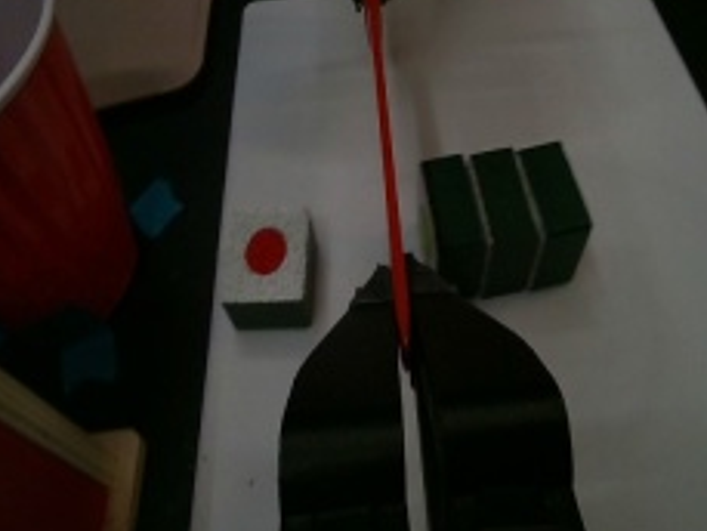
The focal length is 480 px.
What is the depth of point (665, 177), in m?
0.239
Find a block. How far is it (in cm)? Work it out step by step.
Position in the image: (267, 263)
Endpoints: (220, 270), (313, 270)
Span in pixels = 313 - 220 = 93 px
True span ~ 4.0 cm
Distance = focal length * true span / span in pixels = 480 * 4.0 / 93 = 20.6 cm
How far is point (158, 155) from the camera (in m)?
0.262
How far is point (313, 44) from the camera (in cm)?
29.6
